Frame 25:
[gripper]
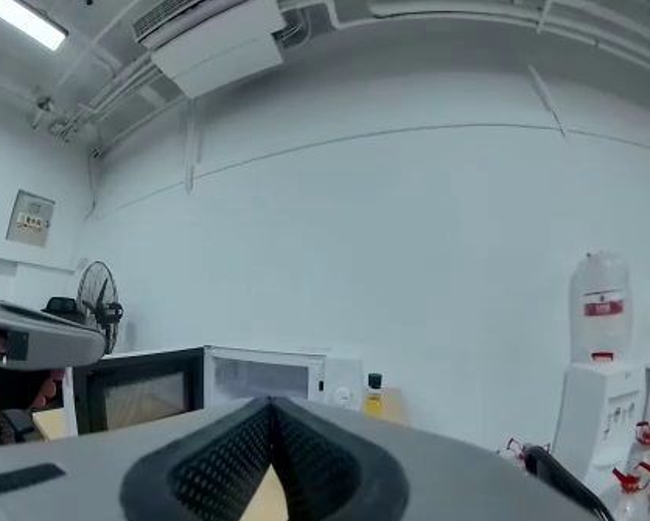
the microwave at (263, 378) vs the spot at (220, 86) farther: The spot at (220, 86).
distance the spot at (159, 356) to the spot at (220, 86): 188 cm.
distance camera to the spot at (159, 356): 41 cm.
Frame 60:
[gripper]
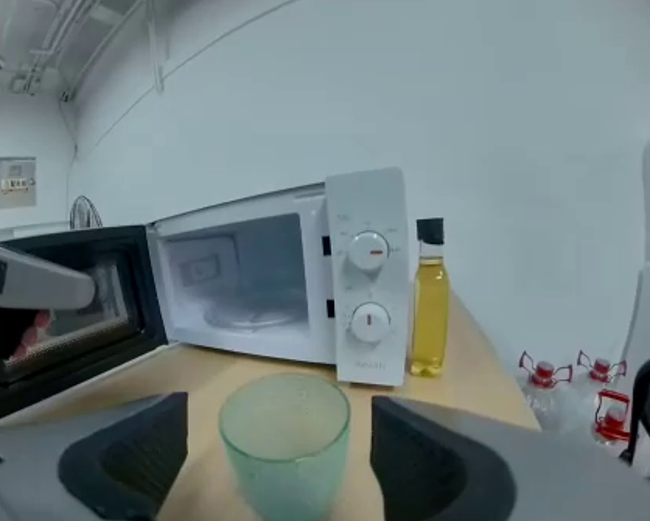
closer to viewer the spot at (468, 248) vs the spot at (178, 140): The spot at (468, 248).
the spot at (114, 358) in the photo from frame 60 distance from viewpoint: 26 cm.
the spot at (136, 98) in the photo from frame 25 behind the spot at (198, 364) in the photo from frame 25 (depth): 97 cm.
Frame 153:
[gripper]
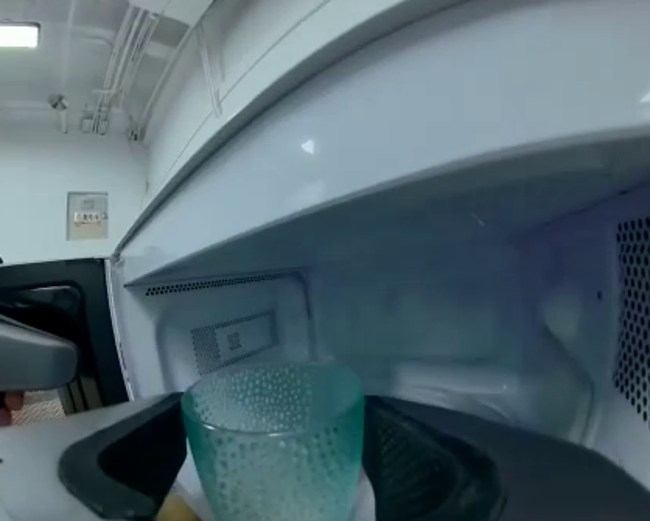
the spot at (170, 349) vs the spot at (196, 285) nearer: The spot at (170, 349).
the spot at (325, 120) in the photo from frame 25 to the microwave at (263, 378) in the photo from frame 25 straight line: 148 cm.
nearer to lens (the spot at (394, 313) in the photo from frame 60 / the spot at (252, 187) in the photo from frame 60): The spot at (394, 313) in the photo from frame 60.
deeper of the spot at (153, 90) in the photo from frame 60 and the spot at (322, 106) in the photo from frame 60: The spot at (153, 90) in the photo from frame 60.
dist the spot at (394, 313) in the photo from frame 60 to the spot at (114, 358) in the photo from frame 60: 42 cm.
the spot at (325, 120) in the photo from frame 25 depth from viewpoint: 139 cm.
